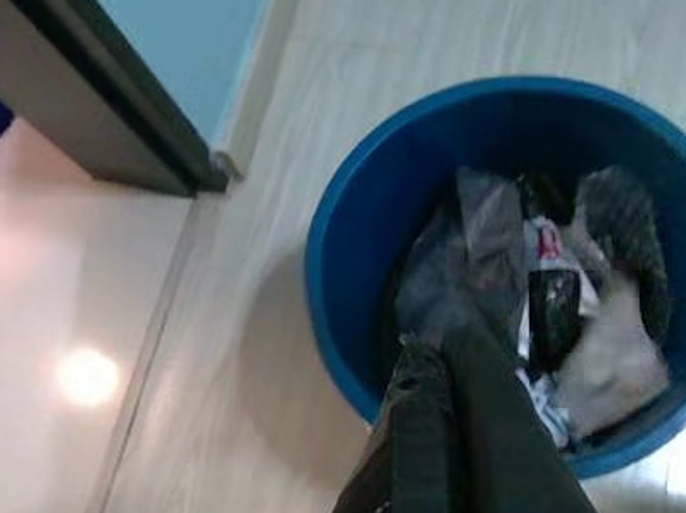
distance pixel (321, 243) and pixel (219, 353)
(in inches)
12.5 in
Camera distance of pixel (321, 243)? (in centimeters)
49.2 cm
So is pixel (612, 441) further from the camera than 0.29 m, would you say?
Yes
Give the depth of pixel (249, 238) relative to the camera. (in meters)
0.804 m
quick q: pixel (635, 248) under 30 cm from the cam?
No
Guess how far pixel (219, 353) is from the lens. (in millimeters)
764 mm
